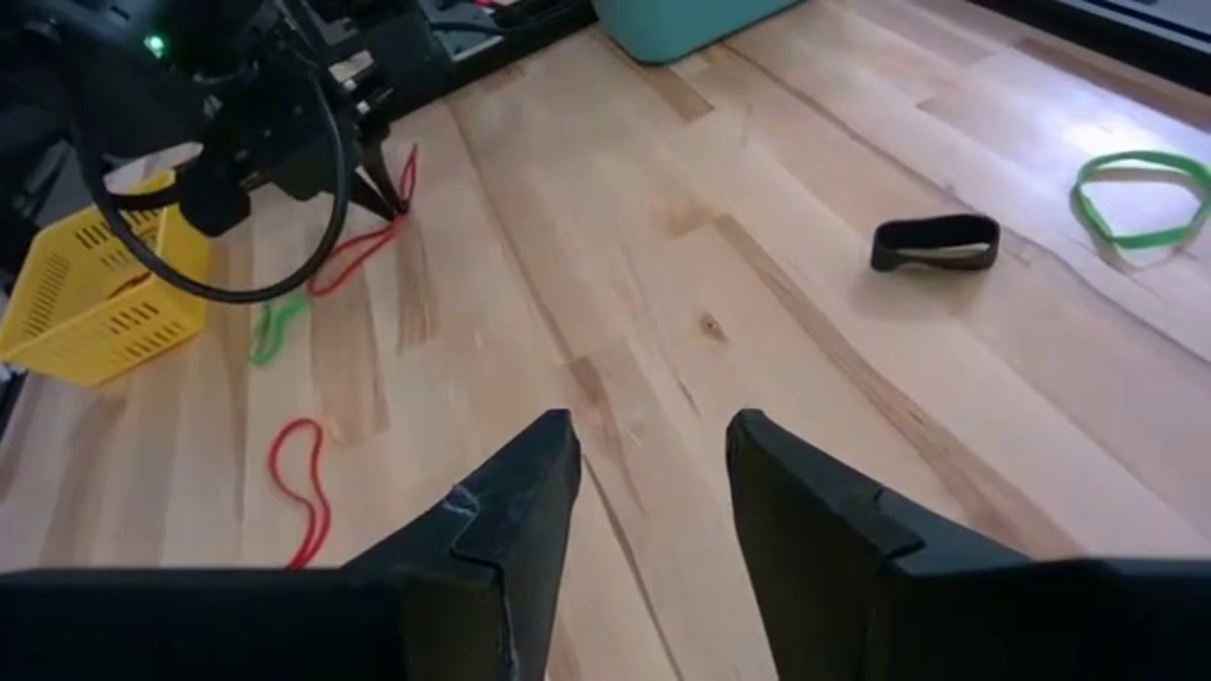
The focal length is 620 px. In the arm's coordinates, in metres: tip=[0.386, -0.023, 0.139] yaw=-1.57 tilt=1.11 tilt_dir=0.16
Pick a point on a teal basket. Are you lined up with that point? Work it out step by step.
Teal basket: at (663, 29)
Spot straight below the gripper: (759, 654)
Offset right in the image ≈ 0.003 m
Offset up in the image ≈ 0.405 m
Image right, in the arm's axes = (cos(yaw), sin(yaw)) = (cos(-1.57), sin(-1.57)) = (0.001, -1.000)
Image up, in the arm's axes = (-sin(yaw), cos(yaw)) = (1.000, 0.001)
Move = offset right × image right + offset up × image up = 0.003 × (0.001, -1.000) + 0.405 × (1.000, 0.001) = (0.405, -0.003) m
New position = tip + move = (0.386, -0.023) + (0.405, -0.003) = (0.791, -0.026) m
Distance to move = √(0.405² + (-0.003)²) = 0.405 m
Lined up (within 0.02 m)? 0.405 ≥ 0.02, so no
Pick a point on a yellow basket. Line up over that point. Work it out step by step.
Yellow basket: at (95, 318)
Spot straight below the gripper: (759, 654)
Offset right in the image ≈ -0.369 m
Offset up in the image ≈ 0.201 m
Image right, in the arm's axes = (cos(yaw), sin(yaw)) = (cos(-1.57), sin(-1.57)) = (0.001, -1.000)
Image up, in the arm's axes = (-sin(yaw), cos(yaw)) = (1.000, 0.001)
Move = offset right × image right + offset up × image up = -0.369 × (0.001, -1.000) + 0.201 × (1.000, 0.001) = (0.201, 0.369) m
New position = tip + move = (0.386, -0.023) + (0.201, 0.369) = (0.587, 0.346) m
Distance to move = √(0.201² + 0.369²) = 0.420 m
Lined up already (within 0.02 m)? 0.420 ≥ 0.02, so no
